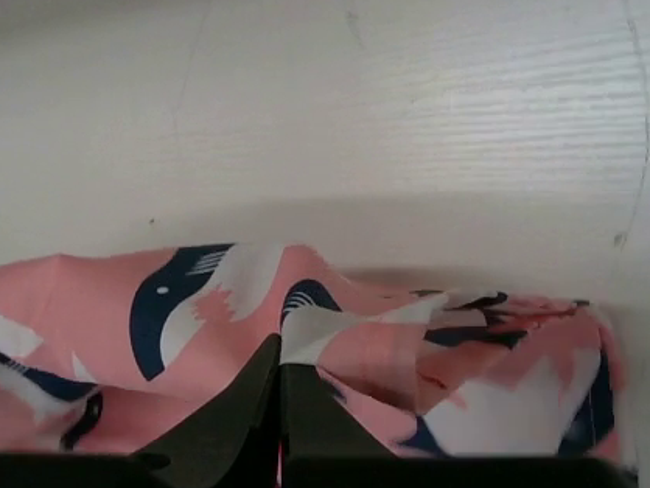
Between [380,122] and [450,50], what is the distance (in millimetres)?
45

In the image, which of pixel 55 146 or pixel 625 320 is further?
pixel 55 146

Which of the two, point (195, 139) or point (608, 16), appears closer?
point (608, 16)

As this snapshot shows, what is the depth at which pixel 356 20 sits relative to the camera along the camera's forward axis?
0.987 feet

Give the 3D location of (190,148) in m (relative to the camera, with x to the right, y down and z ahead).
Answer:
(-0.078, -0.056, 0.356)

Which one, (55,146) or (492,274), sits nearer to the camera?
(492,274)

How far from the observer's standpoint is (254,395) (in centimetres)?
9.9

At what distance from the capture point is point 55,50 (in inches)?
15.70

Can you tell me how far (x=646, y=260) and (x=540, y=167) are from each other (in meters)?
0.058

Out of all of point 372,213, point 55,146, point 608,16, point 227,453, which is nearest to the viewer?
point 227,453

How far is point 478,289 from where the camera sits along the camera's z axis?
0.941ft

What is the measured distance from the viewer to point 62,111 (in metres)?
0.402

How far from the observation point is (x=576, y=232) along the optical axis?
0.265m

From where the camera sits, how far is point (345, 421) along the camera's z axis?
0.090 metres

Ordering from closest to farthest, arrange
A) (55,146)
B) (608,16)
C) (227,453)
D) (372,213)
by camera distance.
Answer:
(227,453) → (608,16) → (372,213) → (55,146)

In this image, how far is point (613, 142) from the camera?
0.837ft

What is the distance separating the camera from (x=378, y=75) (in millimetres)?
299

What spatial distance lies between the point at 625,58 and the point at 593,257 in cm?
8.1

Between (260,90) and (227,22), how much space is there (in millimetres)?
43

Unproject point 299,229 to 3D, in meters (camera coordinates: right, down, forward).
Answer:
(-0.014, -0.008, 0.328)

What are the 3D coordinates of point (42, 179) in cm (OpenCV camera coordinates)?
(-19.5, -4.5, 41.7)

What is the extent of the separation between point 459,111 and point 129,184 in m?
0.209

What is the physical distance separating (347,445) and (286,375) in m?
0.033
